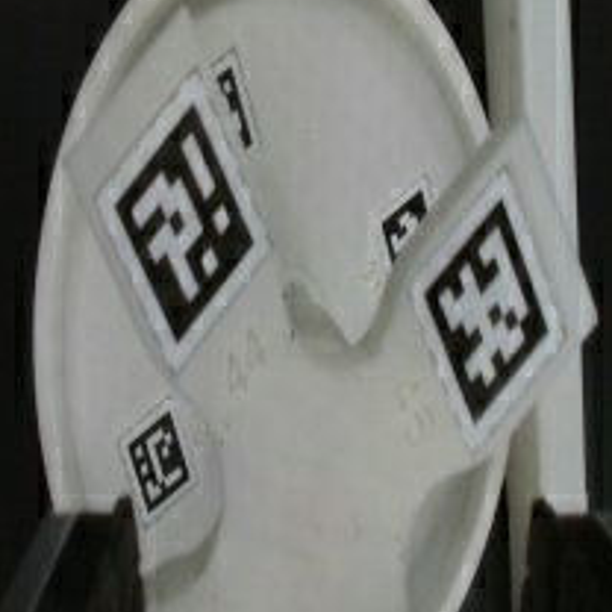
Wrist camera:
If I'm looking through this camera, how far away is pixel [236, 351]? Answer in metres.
The estimated depth of pixel [236, 351] from the camera is 0.095 m.
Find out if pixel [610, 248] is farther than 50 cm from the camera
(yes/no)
No
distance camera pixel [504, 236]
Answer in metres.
Seen from the camera, pixel [504, 236] lies at a depth of 0.100 m.
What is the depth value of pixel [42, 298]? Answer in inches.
Relative to the camera, pixel [42, 298] sits at a depth of 7.3 in.
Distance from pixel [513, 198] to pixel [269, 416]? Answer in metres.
The distance separating pixel [269, 416] and pixel [513, 198] is roughly 0.058 m.
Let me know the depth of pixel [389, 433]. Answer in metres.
From where the picture was taken, pixel [389, 433] is about 0.101 m away.
